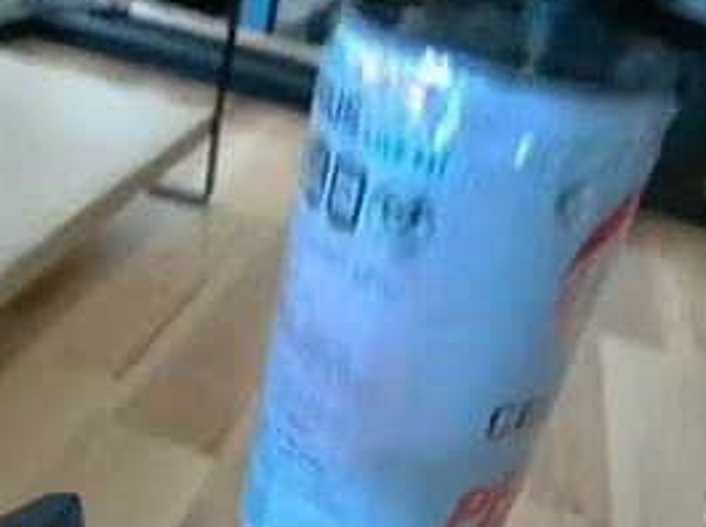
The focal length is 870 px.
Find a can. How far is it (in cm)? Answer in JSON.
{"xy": [398, 352], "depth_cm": 14.2}
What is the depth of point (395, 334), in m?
0.140
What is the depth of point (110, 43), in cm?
61.6
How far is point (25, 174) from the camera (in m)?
0.316
